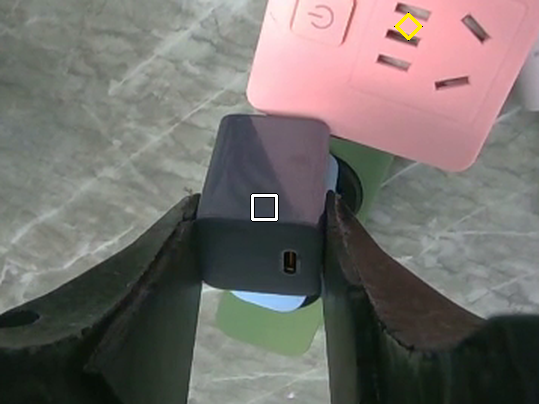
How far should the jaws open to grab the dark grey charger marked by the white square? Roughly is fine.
0.03 m.

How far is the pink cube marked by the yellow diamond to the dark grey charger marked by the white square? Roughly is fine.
0.05 m.

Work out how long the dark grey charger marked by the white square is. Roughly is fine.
0.04 m.

